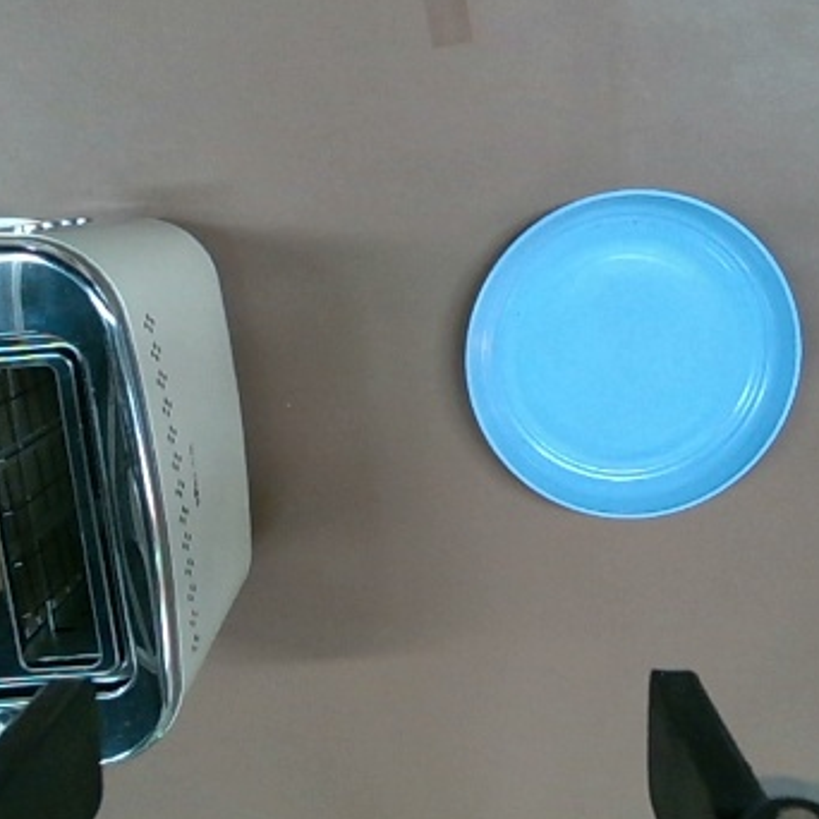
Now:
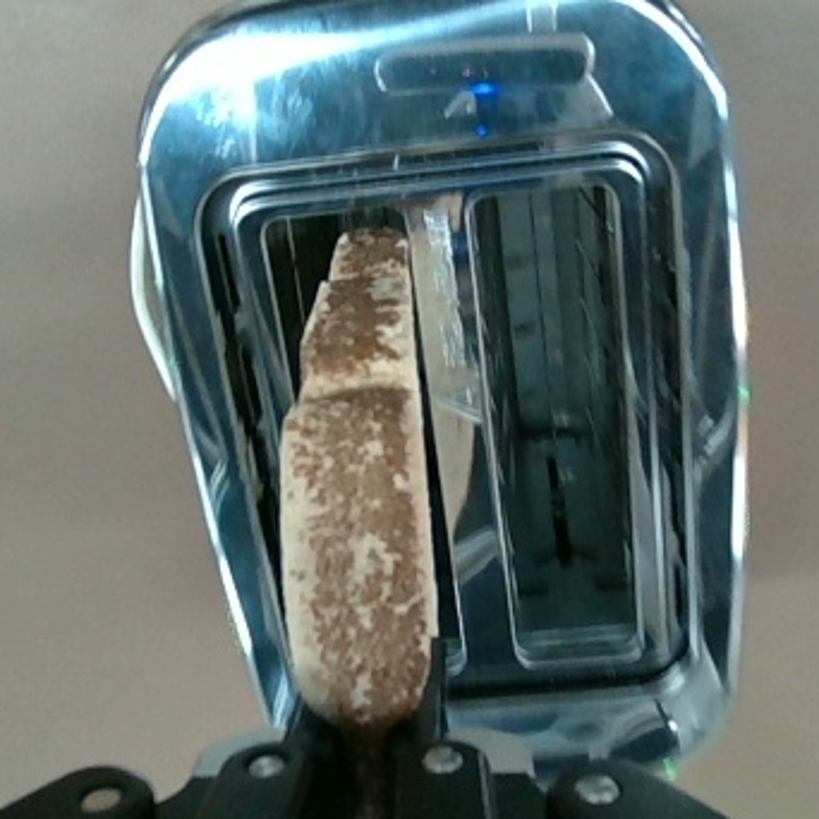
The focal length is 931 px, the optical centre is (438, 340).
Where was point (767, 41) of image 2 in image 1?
[316, 262]
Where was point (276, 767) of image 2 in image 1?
on the gripper
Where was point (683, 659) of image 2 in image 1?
[132, 671]
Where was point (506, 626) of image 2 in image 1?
[12, 639]
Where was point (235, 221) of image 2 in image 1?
out of view
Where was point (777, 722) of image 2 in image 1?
[373, 777]
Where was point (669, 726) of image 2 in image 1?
[124, 718]
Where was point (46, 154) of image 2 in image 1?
out of view
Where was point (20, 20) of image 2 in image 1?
out of view
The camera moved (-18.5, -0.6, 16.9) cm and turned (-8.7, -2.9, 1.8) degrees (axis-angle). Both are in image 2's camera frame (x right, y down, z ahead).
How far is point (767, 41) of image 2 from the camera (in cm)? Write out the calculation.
Match in image 1: (316, 262)
Lens distortion: small
Without the rotation = (316, 262) rotated by (8.7, 2.9, -1.8) degrees = (357, 121)
Shift in x = 357 - 767 = -410 px
Pixels from centre = 357 - 438 = -81 px
Depth = (focal length * move right - pixels from centre * move ahead) / shift = (931 * (-18.5) - (-81) * 16.9) / (-410) = (-17223.5 - (-1368.9)) / (-410) = -15854.6 / (-410) = 38.7 cm
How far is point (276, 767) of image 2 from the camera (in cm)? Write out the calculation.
Match in image 1: it moves with the camera, so can't triangulate
Estimated depth: about 11.7 cm
